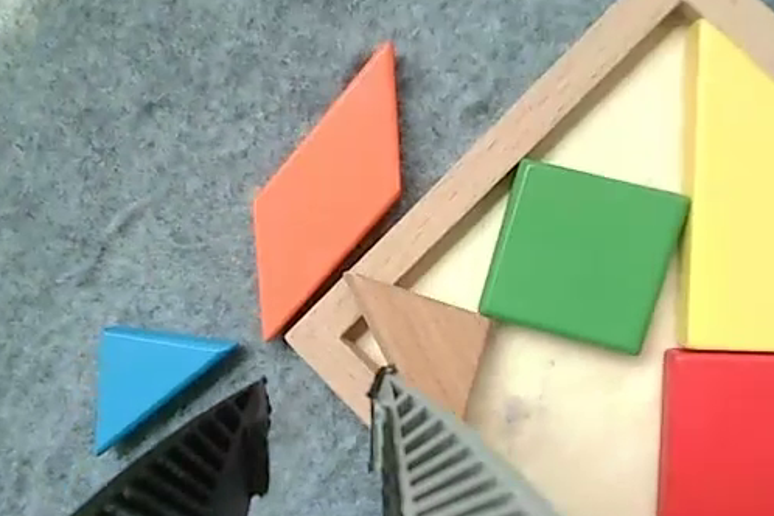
If you rotated the image a full 360 degrees, which side of the green square would the large yellow triangle at <743, 280> be on, right or left?
A. right
B. left
=> A
After swapping the positions of the large yellow triangle at <743, 280> and the blue triangle at <145, 369> in an editor, which side of the blue triangle at <145, 369> is the large yellow triangle at <743, 280> on, left or right?
A. left
B. right
=> A
Of the large red triangle at <732, 407> or the green square, which one would someone be wrong to call the one on the right in this photo?
A. the large red triangle
B. the green square
=> B
With x increasing rightward in the image, would sorting the list [the large red triangle at <732, 407>, the blue triangle at <145, 369>] by ascending x leave it unchanged?
A. yes
B. no
=> B
